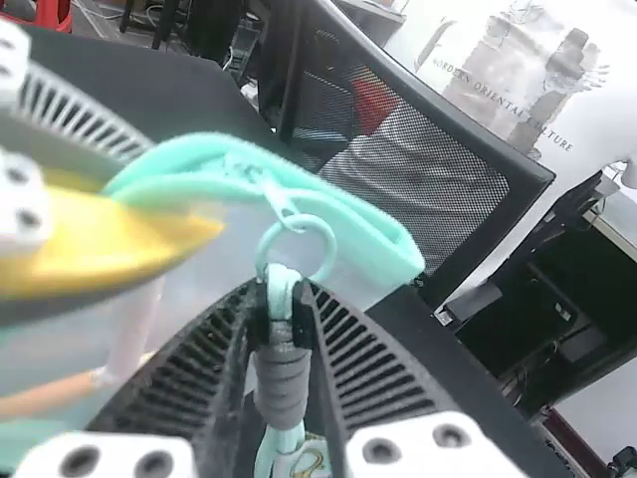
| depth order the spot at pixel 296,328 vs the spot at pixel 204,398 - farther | spot at pixel 296,328 |
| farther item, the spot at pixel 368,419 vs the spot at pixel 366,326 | spot at pixel 366,326 |
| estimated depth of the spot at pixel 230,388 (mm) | 89 |
